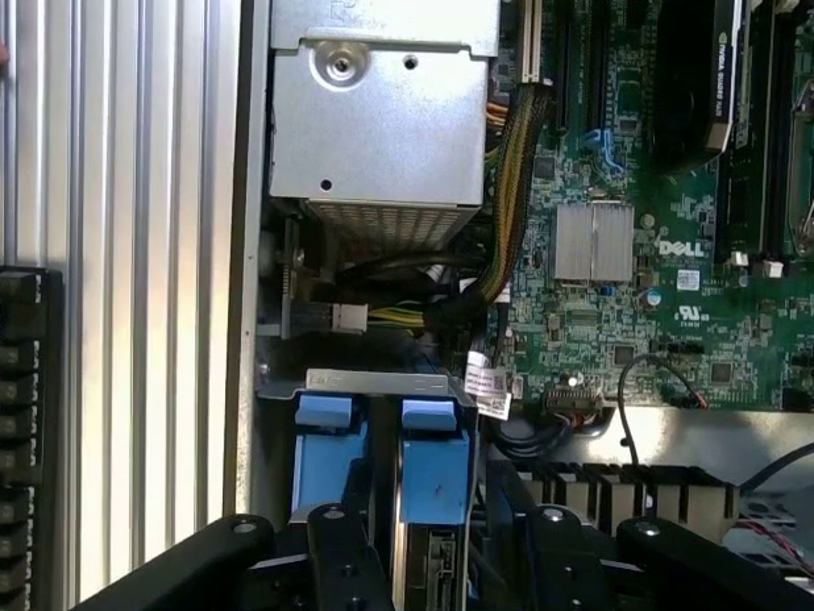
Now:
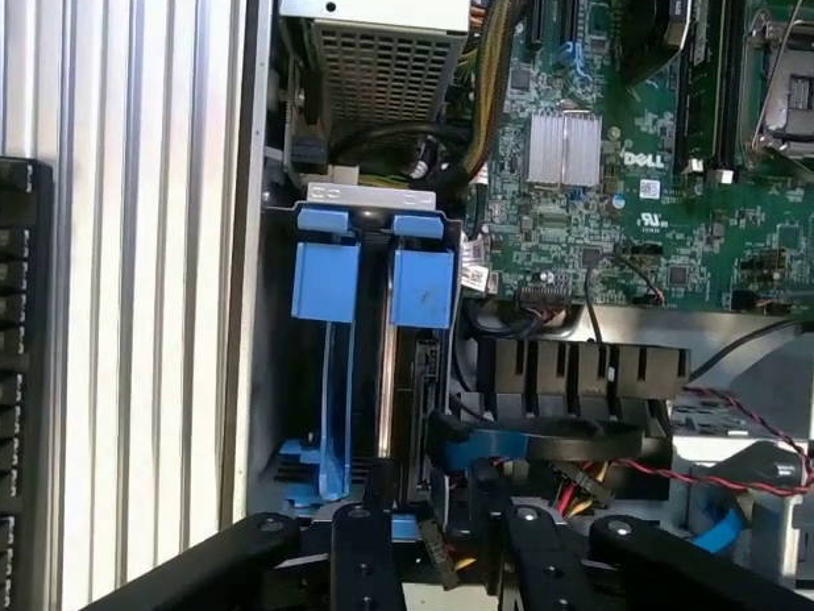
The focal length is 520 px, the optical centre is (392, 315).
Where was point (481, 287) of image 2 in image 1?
[504, 412]
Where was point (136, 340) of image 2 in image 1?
[149, 444]
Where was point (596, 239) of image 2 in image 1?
[629, 335]
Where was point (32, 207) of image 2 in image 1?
[41, 314]
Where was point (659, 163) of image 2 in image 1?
[698, 252]
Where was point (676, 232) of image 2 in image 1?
[718, 325]
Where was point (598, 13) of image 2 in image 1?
[628, 93]
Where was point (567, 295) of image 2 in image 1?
[598, 399]
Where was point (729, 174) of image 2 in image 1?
[777, 267]
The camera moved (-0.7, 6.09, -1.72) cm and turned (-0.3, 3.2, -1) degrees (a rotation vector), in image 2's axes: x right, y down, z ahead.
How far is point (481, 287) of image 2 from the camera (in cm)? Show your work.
Match in image 1: (504, 412)
Lens distortion: small
Without the rotation = (504, 412) rotated by (0.3, -3.2, 1) degrees = (472, 410)
Shift in y = 410 - 287 = 123 px
Pixels from centre = 410 - 315 = 95 px
Depth = (focal length * move down - pixels from centre * move ahead) / shift = (520 * 6.09 - 95 * (-1.72)) / 123 = (3166.8 - (-163.4)) / 123 = 3330.2 / 123 = 27.1 cm
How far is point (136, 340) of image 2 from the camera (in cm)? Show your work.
Match in image 1: (149, 444)
Lens distortion: small
Without the rotation = (149, 444) rotated by (0.3, -3.2, 1) degrees = (111, 440)
Shift in y = 440 - 340 = 100 px
Pixels from centre = 440 - 315 = 125 px
Depth = (focal length * move down - pixels from centre * move ahead) / shift = (520 * 6.09 - 125 * (-1.72)) / 100 = (3166.8 - (-215)) / 100 = 3381.8 / 100 = 33.8 cm
